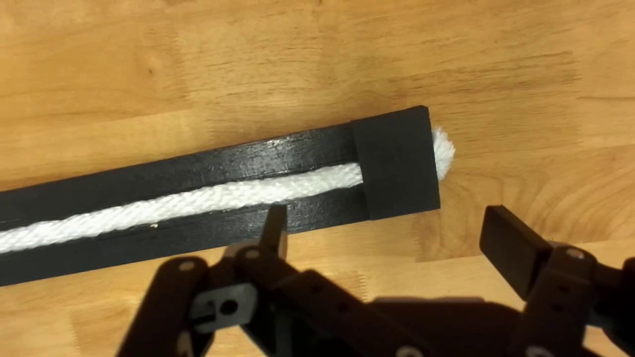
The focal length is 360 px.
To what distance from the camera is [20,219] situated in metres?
0.257

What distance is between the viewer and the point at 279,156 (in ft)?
0.799

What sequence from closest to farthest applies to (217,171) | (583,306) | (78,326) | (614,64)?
1. (583,306)
2. (217,171)
3. (614,64)
4. (78,326)

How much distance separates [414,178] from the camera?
242mm

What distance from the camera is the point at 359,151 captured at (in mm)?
240

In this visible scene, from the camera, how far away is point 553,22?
0.884 ft

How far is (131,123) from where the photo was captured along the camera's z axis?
29.6cm

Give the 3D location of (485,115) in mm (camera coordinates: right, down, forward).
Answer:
(130, -51, 285)

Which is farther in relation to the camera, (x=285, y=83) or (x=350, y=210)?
(x=285, y=83)

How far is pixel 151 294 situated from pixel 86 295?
0.297m

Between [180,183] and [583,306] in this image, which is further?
[180,183]

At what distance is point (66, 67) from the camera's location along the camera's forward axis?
0.290m

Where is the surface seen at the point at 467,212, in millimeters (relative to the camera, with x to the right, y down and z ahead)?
(122, 27, 300)

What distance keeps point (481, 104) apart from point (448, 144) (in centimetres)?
7.1

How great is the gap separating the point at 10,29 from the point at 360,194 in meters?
0.301

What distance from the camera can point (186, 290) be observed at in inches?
3.78

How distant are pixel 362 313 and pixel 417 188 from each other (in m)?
0.173

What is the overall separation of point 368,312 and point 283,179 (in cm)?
16.8

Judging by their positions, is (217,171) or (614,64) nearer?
(217,171)

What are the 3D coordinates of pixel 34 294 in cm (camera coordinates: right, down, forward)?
(-25.9, 10.4, 33.1)

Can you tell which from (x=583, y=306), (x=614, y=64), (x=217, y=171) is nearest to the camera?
(x=583, y=306)

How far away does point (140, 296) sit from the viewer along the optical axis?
327mm

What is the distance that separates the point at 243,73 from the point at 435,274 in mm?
231
